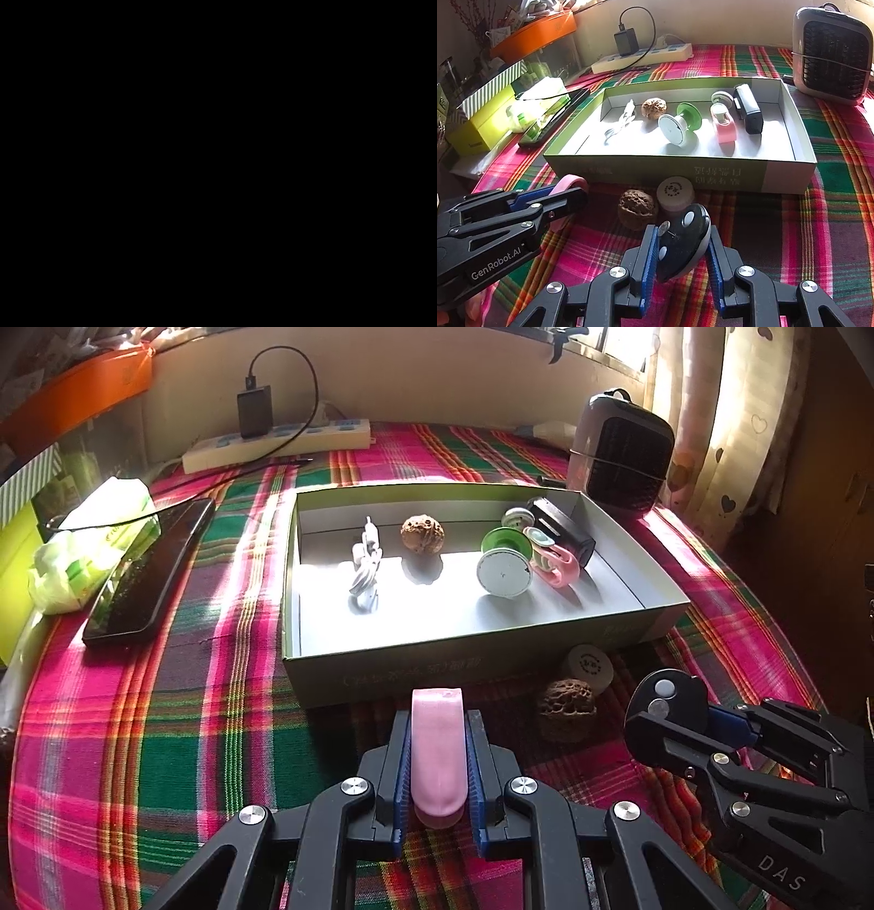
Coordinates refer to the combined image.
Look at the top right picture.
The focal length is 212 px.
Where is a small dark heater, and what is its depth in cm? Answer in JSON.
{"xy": [832, 54], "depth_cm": 18.1}
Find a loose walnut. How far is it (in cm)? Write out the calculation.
Location: (636, 205)
Edge pixels: (634, 231), (640, 190)
Span in the image = sqrt((640 - 634)**2 + (231 - 190)**2) = 41 px
Physical span ~ 2.9 cm
Depth = focal length * physical span / span in the image = 212 * 2.9 / 41 = 15.0 cm
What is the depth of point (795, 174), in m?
0.135
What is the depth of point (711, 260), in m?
0.090
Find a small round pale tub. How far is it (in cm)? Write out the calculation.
Location: (675, 193)
Edge pixels: (658, 203), (692, 184)
Span in the image = sqrt((692 - 658)**2 + (203 - 184)**2) = 39 px
Physical span ~ 2.7 cm
Depth = focal length * physical span / span in the image = 212 * 2.7 / 39 = 14.7 cm
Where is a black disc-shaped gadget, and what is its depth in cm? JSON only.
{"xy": [682, 245], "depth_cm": 9.9}
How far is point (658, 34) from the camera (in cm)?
49.3
